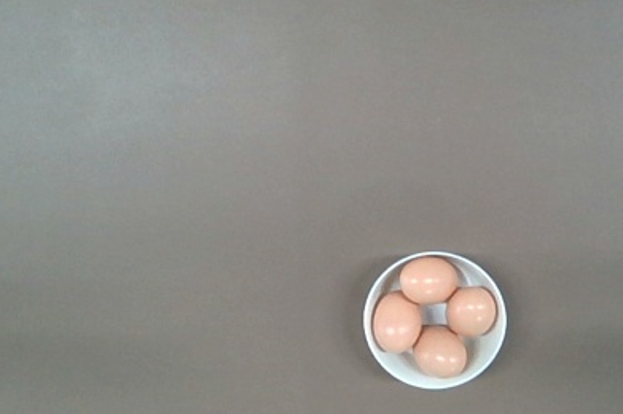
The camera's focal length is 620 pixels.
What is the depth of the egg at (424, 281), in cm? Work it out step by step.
Actual size ≈ 4.7 cm
Edge pixels: (400, 281), (456, 281)
Apparent size = 456 - 400 = 56 px
Depth = focal length · actual size / apparent size = 620 · 4.7 / 56 = 52.0 cm
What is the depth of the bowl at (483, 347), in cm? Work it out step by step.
Actual size ≈ 12.1 cm
Edge pixels: (364, 320), (505, 320)
Apparent size = 505 - 364 = 141 px
Depth = focal length · actual size / apparent size = 620 · 12.1 / 141 = 53.2 cm
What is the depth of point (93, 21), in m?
0.552
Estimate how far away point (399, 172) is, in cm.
55.1
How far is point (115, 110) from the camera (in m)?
0.561
